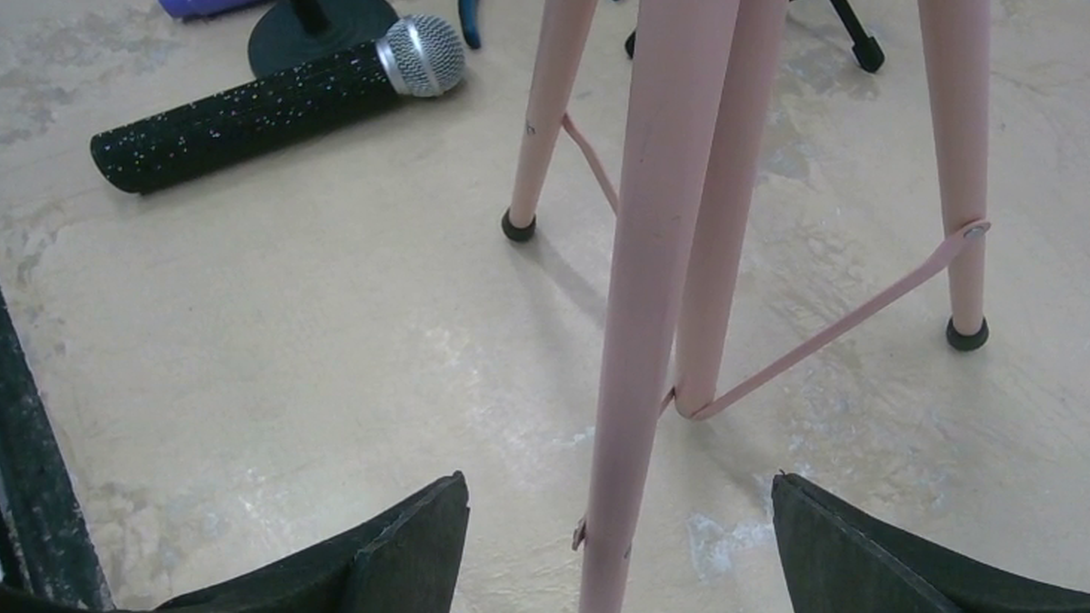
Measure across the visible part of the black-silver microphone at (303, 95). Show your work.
Physical size ≈ 23.3 cm
Edges: (96, 165), (461, 43)
Size in the image = √((461 - 96)² + (165 - 43)²) = 385 px
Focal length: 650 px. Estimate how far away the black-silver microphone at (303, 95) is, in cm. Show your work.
Distance = focal length · physical size / size in the image = 650 · 23.3 / 385 = 39.3 cm
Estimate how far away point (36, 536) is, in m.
0.33
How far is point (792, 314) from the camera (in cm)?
35.8
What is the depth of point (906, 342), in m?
0.35
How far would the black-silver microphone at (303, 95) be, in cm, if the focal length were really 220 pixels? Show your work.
Distance = focal length · physical size / size in the image = 220 · 23.3 / 385 = 13.3 cm
